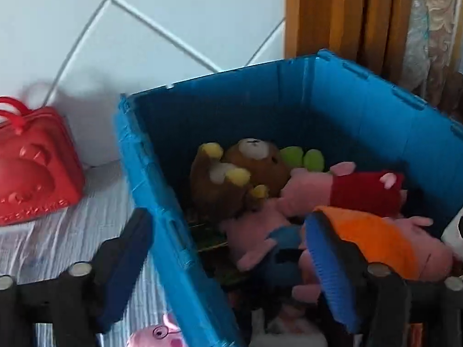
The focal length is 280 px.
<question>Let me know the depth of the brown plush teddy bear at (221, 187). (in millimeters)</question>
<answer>377 millimeters</answer>
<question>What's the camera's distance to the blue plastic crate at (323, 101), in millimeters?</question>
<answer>533 millimeters</answer>
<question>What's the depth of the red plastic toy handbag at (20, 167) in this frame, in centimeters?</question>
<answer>47.0 centimeters</answer>
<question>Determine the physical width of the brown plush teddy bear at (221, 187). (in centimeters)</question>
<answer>9.9 centimeters</answer>
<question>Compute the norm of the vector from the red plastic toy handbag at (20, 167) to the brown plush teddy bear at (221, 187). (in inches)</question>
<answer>17.1 inches</answer>
